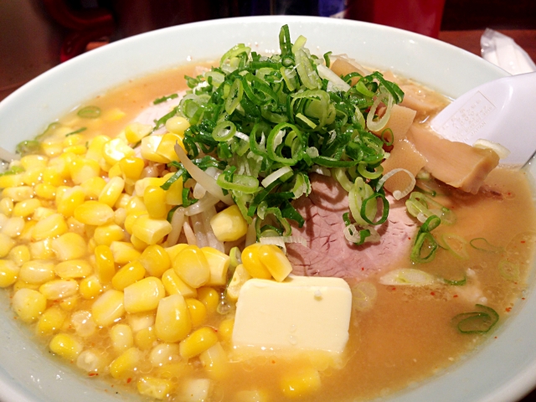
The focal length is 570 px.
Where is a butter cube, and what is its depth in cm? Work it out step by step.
Position in the image: (293, 315)
Edges: (234, 319), (350, 311)
Size in the image = √((350 - 234)² + (319 - 311)²) = 116 px
Physical size ≈ 3.0 cm
Depth = focal length × physical size / size in the image = 570 × 3.0 / 116 = 14.7 cm
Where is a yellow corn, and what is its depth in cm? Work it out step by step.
Position in the image: (172, 319)
Edges: (171, 342), (173, 295)
Size in the image = √((173 - 171)² + (342 - 295)²) = 47 px
Physical size ≈ 1.2 cm
Depth = focal length × physical size / size in the image = 570 × 1.2 / 47 = 14.6 cm
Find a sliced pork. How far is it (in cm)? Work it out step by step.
Position in the image: (334, 239)
Edges: (292, 228), (409, 246)
Size in the image = √((409 - 292)² + (246 - 228)²) = 118 px
Physical size ≈ 3.4 cm
Depth = focal length × physical size / size in the image = 570 × 3.4 / 118 = 16.4 cm
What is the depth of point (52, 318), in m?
0.15
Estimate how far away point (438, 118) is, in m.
0.19
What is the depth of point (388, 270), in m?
0.16
